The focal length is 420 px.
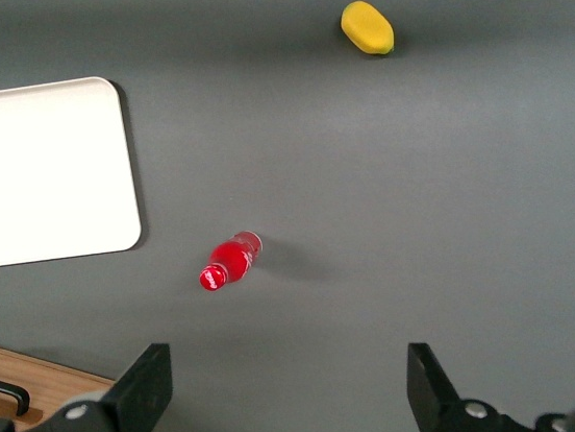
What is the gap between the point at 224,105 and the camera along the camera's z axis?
1.978 ft

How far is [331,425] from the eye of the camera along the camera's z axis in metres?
0.66

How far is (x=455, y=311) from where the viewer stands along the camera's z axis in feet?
2.00

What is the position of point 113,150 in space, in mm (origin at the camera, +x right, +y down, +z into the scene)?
(-257, -97, 628)

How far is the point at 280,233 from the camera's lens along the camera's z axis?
0.62 metres

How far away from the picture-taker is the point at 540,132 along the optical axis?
1.836 feet

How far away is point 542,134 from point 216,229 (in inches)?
19.18

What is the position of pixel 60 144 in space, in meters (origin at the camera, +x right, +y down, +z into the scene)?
(-0.335, -0.107, 0.637)

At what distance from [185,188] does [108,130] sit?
5.47 inches

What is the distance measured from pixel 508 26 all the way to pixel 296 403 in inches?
24.93

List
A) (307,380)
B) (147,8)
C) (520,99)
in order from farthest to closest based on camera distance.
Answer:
(307,380)
(147,8)
(520,99)

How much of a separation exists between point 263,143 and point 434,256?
0.30 m

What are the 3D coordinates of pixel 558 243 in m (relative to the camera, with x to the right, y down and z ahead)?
(0.392, 0.040, 0.580)

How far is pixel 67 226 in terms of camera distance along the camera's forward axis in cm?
65.4

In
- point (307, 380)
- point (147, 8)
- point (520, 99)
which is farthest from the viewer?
point (307, 380)

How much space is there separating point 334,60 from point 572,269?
1.505ft

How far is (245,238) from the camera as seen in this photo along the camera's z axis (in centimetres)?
58.7

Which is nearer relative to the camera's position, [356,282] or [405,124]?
[405,124]

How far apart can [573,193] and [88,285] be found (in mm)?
734

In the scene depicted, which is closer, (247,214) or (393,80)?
(393,80)

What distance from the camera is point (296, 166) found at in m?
0.60

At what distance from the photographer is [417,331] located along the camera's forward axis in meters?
0.63

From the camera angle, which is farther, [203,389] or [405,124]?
[203,389]
